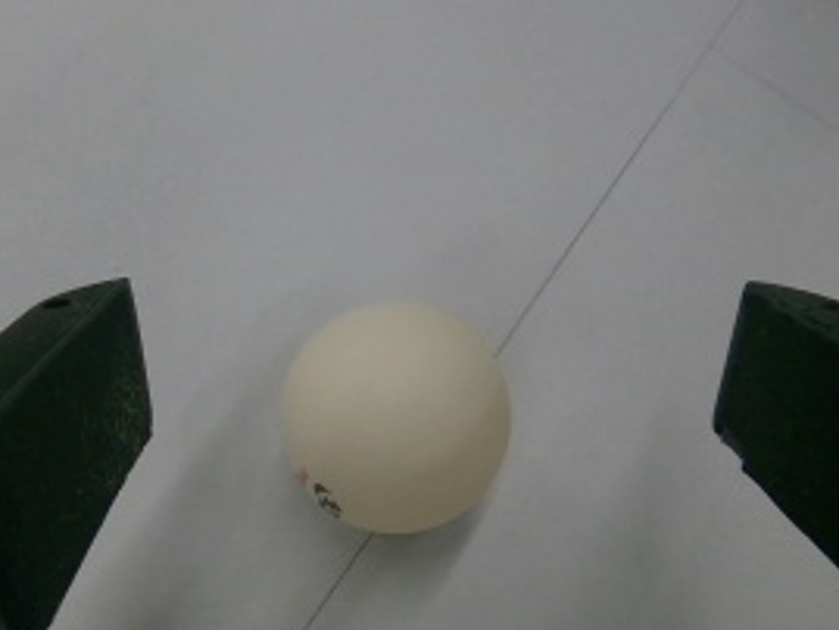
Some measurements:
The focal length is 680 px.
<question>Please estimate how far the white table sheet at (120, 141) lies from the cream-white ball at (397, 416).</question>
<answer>approx 9.7 centimetres</answer>
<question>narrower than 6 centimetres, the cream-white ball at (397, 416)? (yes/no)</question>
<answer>Yes</answer>
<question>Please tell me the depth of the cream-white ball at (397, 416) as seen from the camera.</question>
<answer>Maybe 10.1 centimetres.</answer>
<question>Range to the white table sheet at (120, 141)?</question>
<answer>Somewhere near 15.0 centimetres.</answer>
